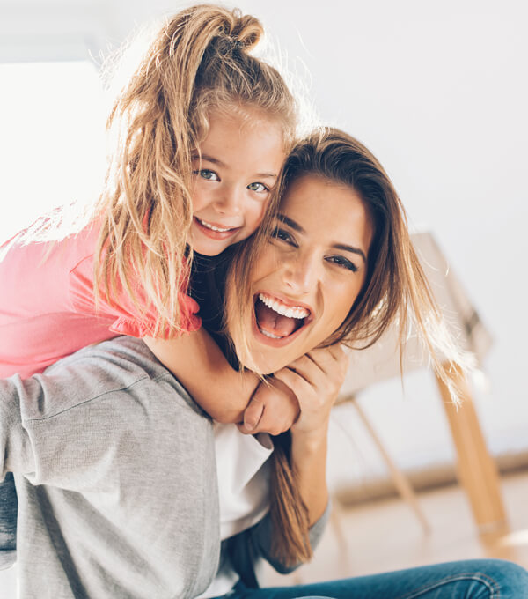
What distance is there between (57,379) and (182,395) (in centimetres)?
16

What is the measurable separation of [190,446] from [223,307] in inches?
7.7

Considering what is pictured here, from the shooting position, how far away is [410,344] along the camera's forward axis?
1.30 m

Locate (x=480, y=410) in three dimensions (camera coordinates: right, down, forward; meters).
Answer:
(0.73, 0.38, 2.33)

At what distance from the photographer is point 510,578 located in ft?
3.15

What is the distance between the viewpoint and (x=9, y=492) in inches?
33.2

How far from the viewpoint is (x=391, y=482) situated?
2361 millimetres

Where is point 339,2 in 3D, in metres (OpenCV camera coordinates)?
(0.25, -0.98, 2.26)

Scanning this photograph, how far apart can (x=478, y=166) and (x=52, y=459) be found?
190cm

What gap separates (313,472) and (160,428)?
31cm

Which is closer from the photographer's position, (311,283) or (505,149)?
(311,283)

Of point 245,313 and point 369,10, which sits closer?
point 245,313

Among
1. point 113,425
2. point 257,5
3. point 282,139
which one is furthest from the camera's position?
point 257,5

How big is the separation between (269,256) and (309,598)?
1.51 feet

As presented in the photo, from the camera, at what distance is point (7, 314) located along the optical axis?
111 cm

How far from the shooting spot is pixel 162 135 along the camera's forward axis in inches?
32.7

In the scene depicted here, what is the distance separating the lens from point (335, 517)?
188 centimetres

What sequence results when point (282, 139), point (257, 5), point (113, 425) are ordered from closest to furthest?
1. point (113, 425)
2. point (282, 139)
3. point (257, 5)

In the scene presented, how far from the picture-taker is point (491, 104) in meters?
2.27

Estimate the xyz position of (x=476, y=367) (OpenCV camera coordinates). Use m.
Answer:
(0.49, 0.16, 1.59)

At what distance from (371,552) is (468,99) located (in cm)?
146

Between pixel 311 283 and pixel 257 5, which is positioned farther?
pixel 257 5

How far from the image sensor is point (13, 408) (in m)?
0.75
